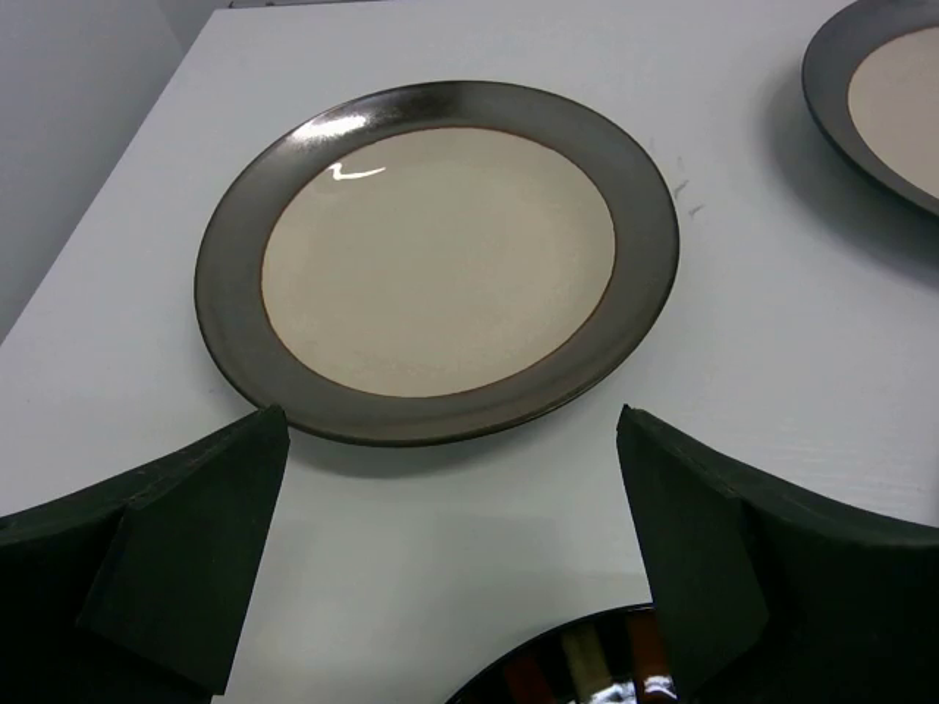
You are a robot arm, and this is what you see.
the dark-rimmed plate near (250, 352) width, estimated (cm): 22.3
the dark-rimmed plate near (250, 352) depth (from camera) (cm): 25.2
